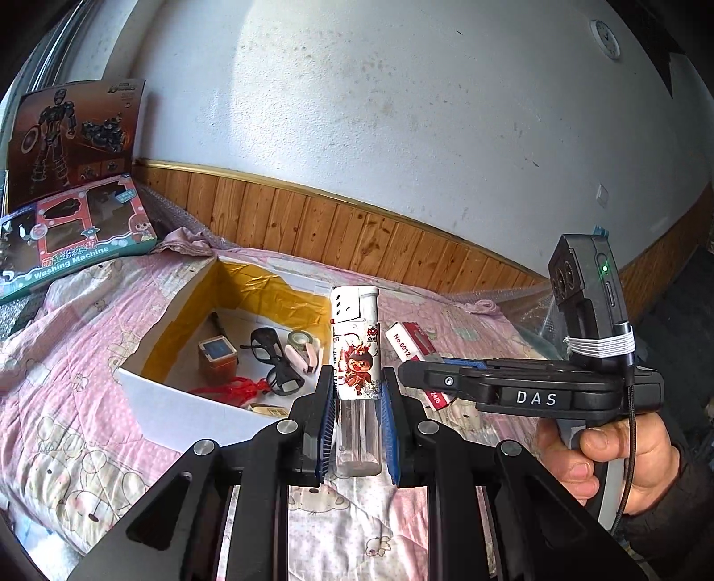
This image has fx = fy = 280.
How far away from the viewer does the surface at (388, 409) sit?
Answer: Depth: 9.3 centimeters.
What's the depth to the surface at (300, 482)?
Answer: Roughly 6.7 centimeters.
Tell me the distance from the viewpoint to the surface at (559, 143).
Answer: 69.3 centimeters, roughly.
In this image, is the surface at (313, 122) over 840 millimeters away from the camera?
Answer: no
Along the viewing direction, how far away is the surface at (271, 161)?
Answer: The surface at (271, 161) sits about 67.7 centimeters away.
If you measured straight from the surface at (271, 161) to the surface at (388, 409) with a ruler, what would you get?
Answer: About 77.2 centimeters, straight-line.
